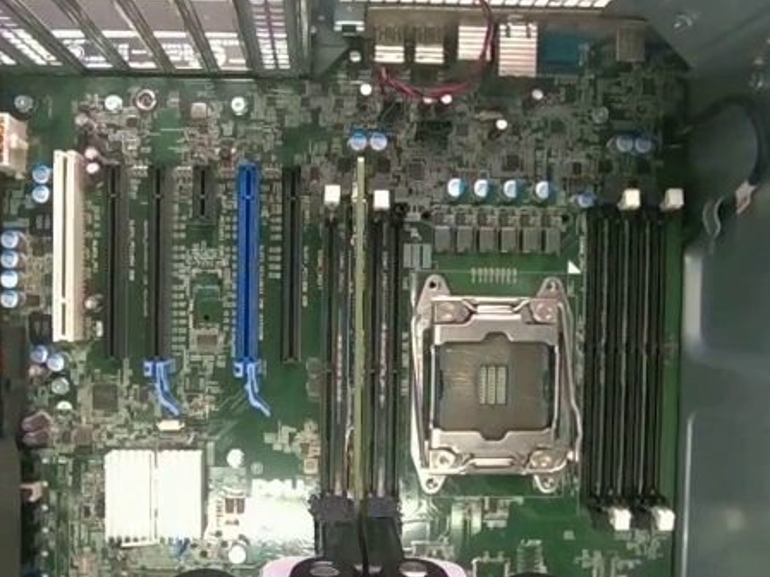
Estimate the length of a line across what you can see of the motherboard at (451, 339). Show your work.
Actual span ~ 30.6 cm
Edges: (32, 347), (678, 335)
Span in pixels = sqrt((678 - 32)**2 + (347 - 335)**2) = 646 px
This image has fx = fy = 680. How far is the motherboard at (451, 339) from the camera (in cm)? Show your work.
Distance from the camera = focal length * actual span / span in pixels = 680 * 30.6 / 646 = 32.2 cm
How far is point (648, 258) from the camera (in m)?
0.32
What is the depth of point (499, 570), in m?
0.33
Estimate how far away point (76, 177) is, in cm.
30.6
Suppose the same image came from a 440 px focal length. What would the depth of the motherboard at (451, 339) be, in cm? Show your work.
Distance from the camera = focal length * actual span / span in pixels = 440 * 30.6 / 646 = 20.8 cm
